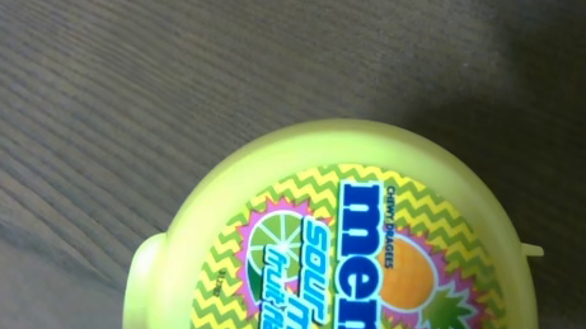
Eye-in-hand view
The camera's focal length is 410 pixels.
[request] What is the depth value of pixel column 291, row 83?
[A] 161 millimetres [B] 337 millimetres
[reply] A
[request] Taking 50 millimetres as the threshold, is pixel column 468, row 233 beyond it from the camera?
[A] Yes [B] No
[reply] A
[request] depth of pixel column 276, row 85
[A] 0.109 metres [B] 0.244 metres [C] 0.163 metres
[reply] C
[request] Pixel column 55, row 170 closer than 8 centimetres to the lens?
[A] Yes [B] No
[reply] B
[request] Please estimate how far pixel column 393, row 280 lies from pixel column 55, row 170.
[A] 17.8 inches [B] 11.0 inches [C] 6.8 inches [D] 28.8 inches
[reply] C
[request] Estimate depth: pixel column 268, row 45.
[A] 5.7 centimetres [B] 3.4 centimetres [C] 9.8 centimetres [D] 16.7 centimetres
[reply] D
